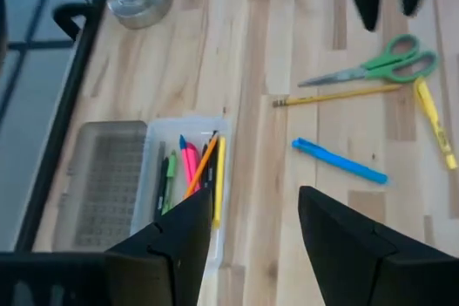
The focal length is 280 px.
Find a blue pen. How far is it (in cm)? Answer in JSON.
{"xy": [301, 144], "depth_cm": 41.4}
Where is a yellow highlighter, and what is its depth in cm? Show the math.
Position in the image: (423, 96)
Edge pixels: (416, 80), (454, 168)
Size in pixels = sqrt((454 - 416)^2 + (168 - 80)^2) = 96 px
Actual size ≈ 13.3 cm
Distance = focal length * actual size / size in pixels = 280 * 13.3 / 96 = 38.8 cm
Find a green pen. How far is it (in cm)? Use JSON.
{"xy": [172, 167], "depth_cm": 43.7}
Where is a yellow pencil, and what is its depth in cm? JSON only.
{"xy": [220, 171], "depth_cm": 41.8}
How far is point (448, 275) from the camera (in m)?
0.041
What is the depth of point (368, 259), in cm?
6.1
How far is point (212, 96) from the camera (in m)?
0.479
